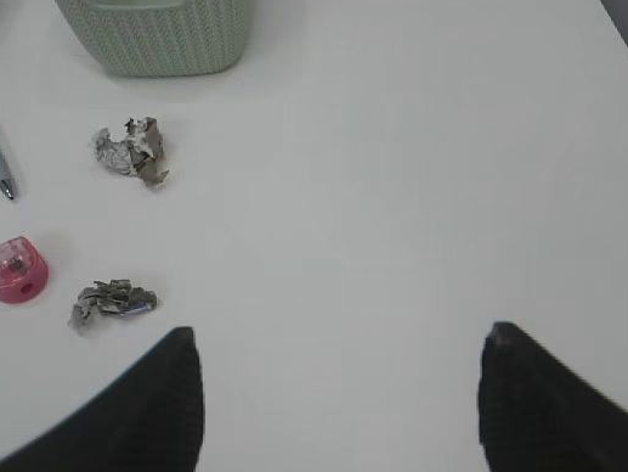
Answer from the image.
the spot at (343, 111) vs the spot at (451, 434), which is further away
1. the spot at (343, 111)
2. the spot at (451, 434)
1
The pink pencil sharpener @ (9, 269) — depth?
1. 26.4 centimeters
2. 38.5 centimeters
2
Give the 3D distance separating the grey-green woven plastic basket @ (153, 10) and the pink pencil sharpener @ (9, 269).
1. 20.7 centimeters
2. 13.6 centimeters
1
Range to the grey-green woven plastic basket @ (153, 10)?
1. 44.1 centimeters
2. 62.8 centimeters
1
